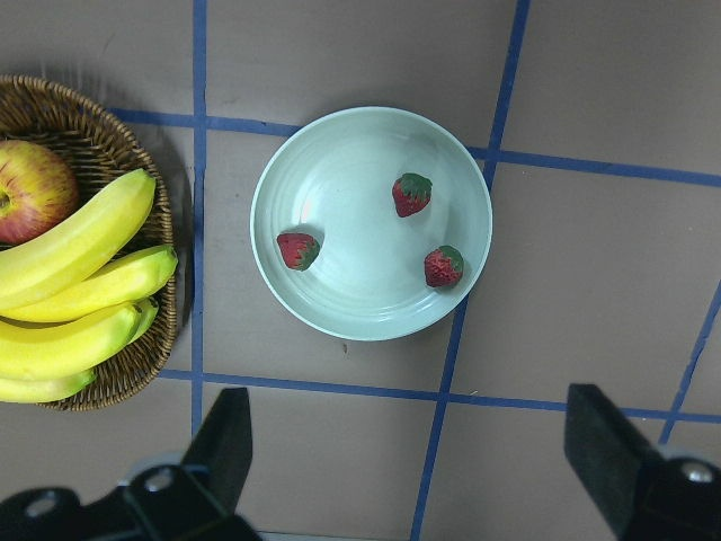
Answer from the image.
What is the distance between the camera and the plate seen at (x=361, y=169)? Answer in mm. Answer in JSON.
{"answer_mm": 434}
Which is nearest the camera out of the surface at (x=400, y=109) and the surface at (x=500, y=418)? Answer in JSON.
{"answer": "surface at (x=400, y=109)"}
